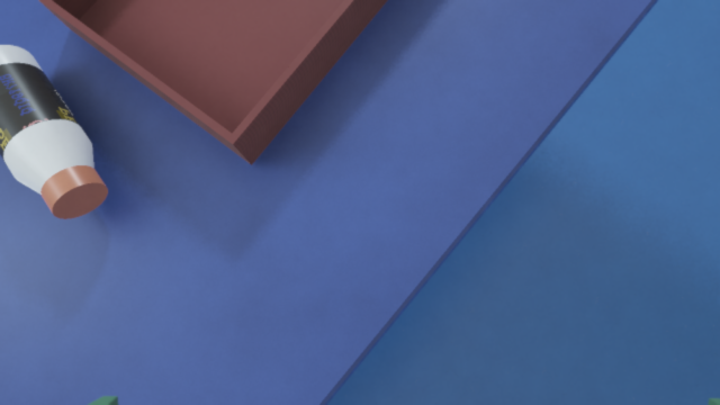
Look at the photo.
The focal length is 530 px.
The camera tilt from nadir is 15°.
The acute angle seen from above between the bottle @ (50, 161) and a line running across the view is 52°.
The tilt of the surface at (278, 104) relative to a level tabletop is 90°.
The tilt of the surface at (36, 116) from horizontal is 31°.
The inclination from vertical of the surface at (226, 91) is 90°.
